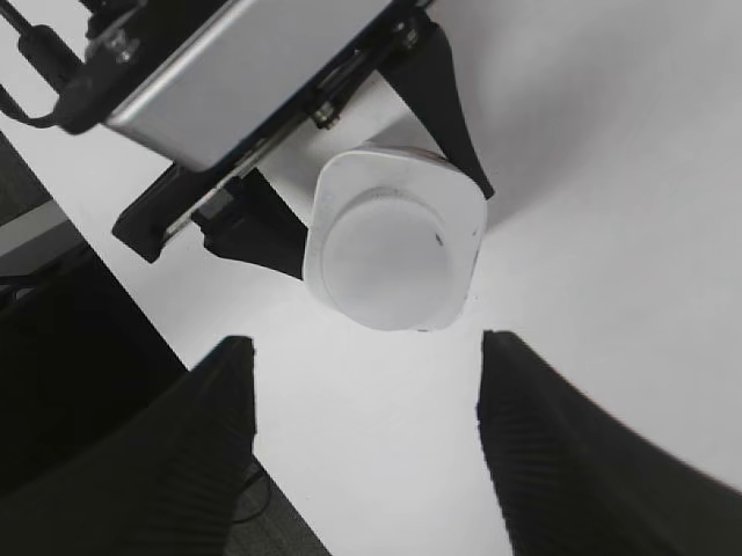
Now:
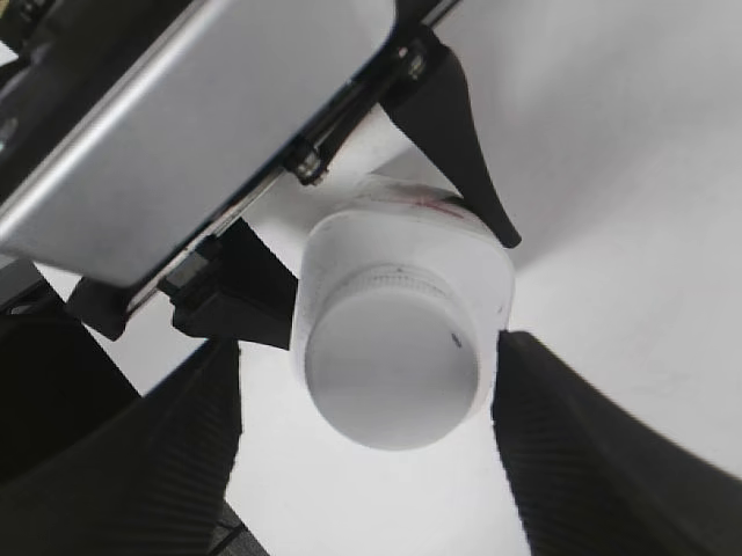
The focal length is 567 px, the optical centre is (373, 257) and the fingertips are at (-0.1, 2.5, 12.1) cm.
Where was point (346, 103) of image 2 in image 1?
[352, 69]
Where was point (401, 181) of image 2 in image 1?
[395, 144]
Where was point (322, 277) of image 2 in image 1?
[333, 201]
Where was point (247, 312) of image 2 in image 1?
[267, 239]
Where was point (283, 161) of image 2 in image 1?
[304, 106]
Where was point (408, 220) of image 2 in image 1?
[403, 157]
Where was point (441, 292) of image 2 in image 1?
[429, 208]
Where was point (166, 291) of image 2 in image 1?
[197, 221]
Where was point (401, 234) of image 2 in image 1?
[398, 168]
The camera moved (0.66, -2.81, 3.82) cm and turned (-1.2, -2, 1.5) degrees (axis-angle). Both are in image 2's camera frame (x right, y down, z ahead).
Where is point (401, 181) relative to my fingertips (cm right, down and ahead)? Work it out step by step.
Same point in image 1: (395, 144)
Lens distortion: small
Corrected for the turn = (395, 144) rotated by (1.2, 2, -1.5) degrees = (412, 131)
Shift in y = 131 − 181 = -50 px
Pixels from centre = 131 − 257 = -126 px
Depth = (focal length × move down − pixels from centre × move ahead) / shift = (567 × (-2.81) − (-126) × 3.82) / (-50) = (-1593.27 − (-481.32)) / (-50) = -1111.95 / (-50) = 22.2 cm
Right of the camera = (x − centre x) × depth / focal length = (401 − 373) × 22.2 / 567 = 1.1 cm
Down from the camera = (y − centre y) × depth / focal length = (181 − 257) × 22.2 / 567 = -3.0 cm
Offset = (right, down, depth) − fingertips = (1.1, -3.0, 22.2) − (-0.1, 2.5, 12.1) = (1.2, -5.5, 10.1) cm
Is that point where the fingertips would close? no
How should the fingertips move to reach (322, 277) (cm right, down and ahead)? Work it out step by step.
Same point in image 1: (333, 201)
Lens distortion: small
Corrected for the turn = (333, 201) rotated by (1.2, 2, -1.5) degrees = (351, 190)
Shift in y = 190 − 277 = -87 px
Pixels from centre = 190 − 257 = -67 px
Depth = (focal length × move down − pixels from centre × move ahead) / shift = (567 × (-2.81) − (-67) × 3.82) / (-87) = (-1593.27 − (-255.94)) / (-87) = -1337.33 / (-87) = 15.4 cm
Right of the camera = (x − centre x) × depth / focal length = (322 − 373) × 15.4 / 567 = -1.4 cm
Down from the camera = (y − centre y) × depth / focal length = (277 − 257) × 15.4 / 567 = 0.5 cm
Offset = (right, down, depth) − fingertips = (-1.4, 0.5, 15.4) − (-0.1, 2.5, 12.1) = (-1.3, -2.0, 3.3) cm
Is that point where the fingertips would close? no
